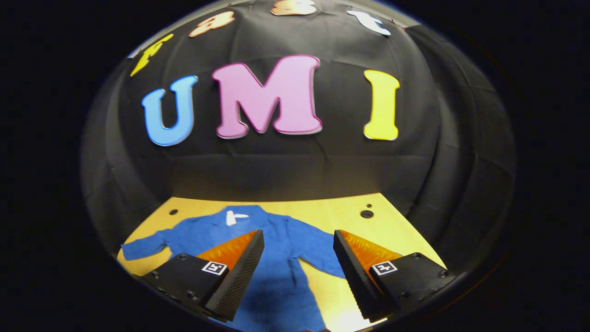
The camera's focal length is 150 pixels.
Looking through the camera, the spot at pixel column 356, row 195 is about 25 inches away.
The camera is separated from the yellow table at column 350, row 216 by 20 inches.
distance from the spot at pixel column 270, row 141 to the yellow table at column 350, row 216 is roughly 17 inches
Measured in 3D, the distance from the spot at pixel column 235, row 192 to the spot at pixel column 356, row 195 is 21 inches.
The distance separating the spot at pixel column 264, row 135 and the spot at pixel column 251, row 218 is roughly 14 inches.
